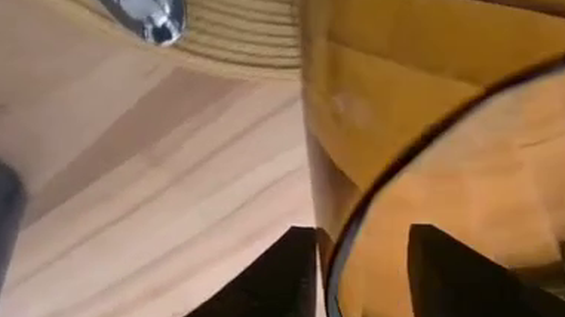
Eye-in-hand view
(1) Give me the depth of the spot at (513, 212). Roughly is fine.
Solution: 13 cm or so.
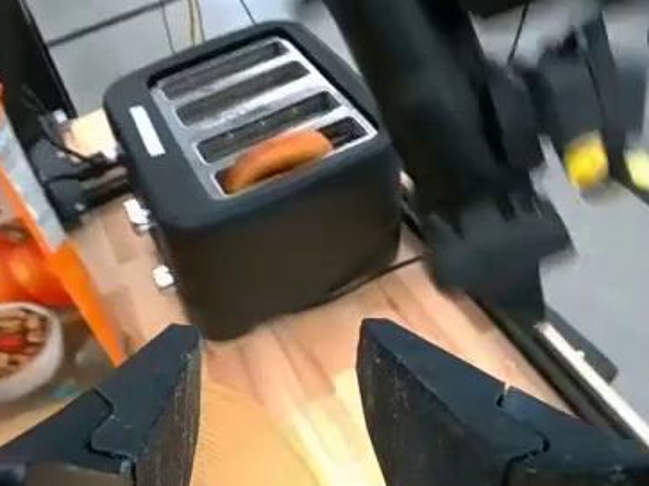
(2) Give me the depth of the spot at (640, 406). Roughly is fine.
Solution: 137 cm or so.
